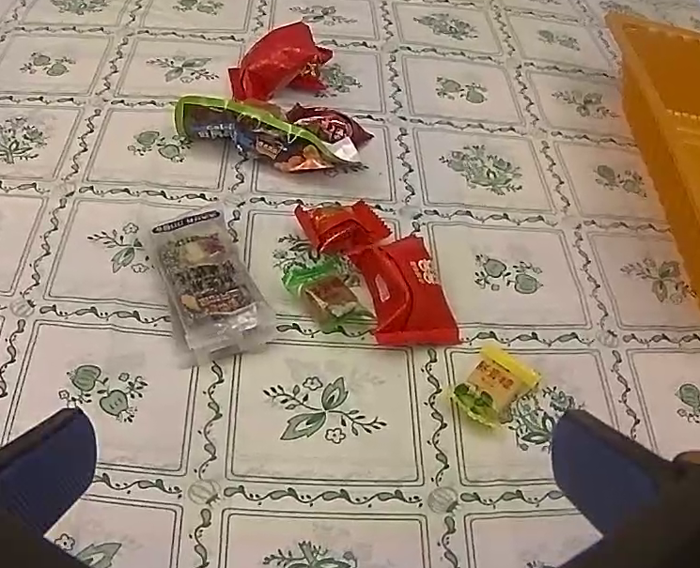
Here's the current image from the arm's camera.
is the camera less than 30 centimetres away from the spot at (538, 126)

no

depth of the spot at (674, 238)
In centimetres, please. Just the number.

41.8

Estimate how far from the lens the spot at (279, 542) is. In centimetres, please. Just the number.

27.1

